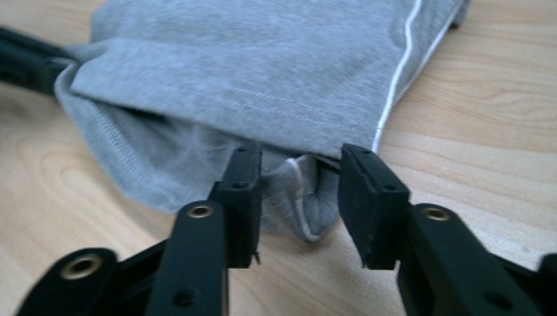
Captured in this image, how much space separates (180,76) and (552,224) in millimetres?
177

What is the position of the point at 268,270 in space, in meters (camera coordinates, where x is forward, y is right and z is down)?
(0.123, -0.004, 0.048)

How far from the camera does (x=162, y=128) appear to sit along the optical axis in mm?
146

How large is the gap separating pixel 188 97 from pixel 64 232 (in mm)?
98

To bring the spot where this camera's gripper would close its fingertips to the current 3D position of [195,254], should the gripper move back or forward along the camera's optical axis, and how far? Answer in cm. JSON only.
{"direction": "back", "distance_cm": 5.7}

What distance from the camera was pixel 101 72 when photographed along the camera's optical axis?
16.0 cm

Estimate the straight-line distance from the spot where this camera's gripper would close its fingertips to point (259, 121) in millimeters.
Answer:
27

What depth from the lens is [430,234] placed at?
0.198 feet

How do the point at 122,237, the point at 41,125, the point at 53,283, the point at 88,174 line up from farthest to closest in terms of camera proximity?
the point at 41,125
the point at 88,174
the point at 122,237
the point at 53,283

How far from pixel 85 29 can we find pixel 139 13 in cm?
12.4

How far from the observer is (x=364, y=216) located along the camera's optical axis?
0.248 ft

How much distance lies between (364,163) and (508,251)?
83 mm

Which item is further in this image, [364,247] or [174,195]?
[174,195]

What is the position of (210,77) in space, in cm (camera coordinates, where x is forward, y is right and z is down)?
(13.7, -3.2, -3.9)

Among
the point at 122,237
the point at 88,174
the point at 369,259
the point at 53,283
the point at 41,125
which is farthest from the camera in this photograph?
the point at 41,125

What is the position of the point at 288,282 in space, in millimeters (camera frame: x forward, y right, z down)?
(119, 4, 52)

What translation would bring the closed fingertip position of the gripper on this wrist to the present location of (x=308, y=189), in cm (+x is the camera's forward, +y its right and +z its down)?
(-0.4, 0.2, 0.5)

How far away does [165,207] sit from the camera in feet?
0.42

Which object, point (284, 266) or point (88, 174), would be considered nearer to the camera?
point (284, 266)

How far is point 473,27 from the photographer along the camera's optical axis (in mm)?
186

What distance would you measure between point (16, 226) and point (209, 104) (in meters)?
0.13

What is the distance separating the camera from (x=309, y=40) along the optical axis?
150 mm

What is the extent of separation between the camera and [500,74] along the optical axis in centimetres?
16.2

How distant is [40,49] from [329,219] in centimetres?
19.7

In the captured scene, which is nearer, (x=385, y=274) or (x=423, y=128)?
(x=385, y=274)

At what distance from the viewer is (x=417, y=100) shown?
16.0 centimetres

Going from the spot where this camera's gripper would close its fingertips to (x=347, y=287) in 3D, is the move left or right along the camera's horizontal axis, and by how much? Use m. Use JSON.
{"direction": "right", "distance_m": 0.019}
